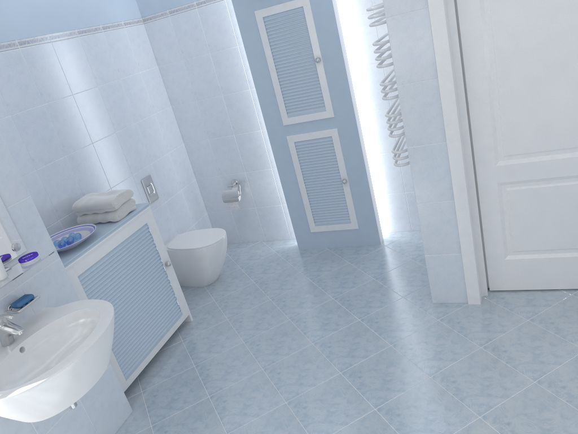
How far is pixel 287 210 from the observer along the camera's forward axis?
4.30 meters

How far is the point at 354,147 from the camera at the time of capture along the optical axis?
3639 millimetres

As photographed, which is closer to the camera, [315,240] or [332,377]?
[332,377]

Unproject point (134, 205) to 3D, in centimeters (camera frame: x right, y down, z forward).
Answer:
(-97, -7, 316)

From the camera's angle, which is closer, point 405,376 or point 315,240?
point 405,376

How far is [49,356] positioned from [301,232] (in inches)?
91.1

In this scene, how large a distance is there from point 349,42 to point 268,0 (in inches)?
24.8

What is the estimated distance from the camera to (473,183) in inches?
107

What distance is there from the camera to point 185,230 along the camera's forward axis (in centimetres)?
427

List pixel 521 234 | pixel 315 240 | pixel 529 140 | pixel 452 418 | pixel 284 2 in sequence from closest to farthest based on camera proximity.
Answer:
pixel 452 418 < pixel 529 140 < pixel 521 234 < pixel 284 2 < pixel 315 240

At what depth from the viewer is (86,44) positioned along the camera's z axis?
11.2 ft

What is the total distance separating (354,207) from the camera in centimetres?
385

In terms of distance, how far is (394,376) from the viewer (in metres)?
2.57

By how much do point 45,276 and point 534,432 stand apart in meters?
2.28

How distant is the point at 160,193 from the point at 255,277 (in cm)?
101

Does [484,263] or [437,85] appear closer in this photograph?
[437,85]

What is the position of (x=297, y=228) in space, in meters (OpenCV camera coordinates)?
(0.07, 0.10, 4.11)

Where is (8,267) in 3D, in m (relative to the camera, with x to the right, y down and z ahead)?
(-1.24, 0.22, 2.21)

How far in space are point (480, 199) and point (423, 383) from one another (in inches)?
41.4

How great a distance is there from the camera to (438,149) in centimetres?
263

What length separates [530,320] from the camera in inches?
106

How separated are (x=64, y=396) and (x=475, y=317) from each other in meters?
2.13

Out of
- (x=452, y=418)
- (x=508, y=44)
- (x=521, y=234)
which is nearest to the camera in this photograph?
(x=452, y=418)
